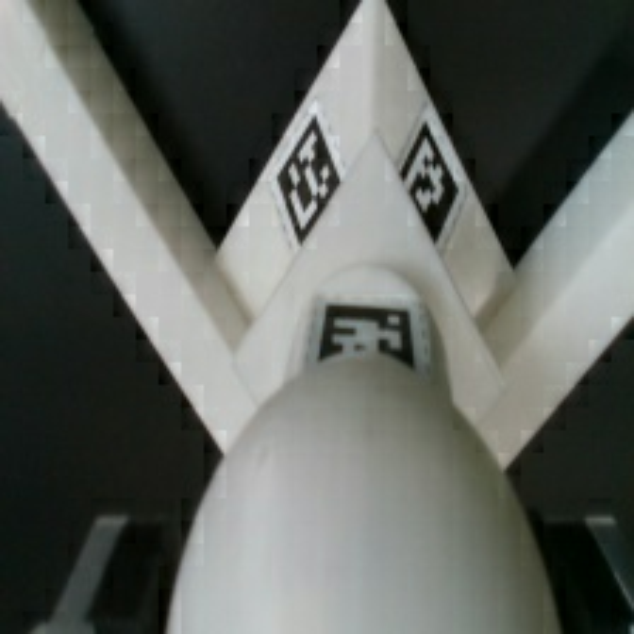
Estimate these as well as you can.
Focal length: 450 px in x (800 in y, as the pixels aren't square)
Give me the depth of pixel <278, 111>.
175 mm

Tell me how far into the scene pixel <516, 208> sits, measured from the camera.
176 mm

What distance separates pixel <278, 111> from pixel <587, 329>?
119 mm

From the camera, how far is pixel <448, 43>?
165 mm

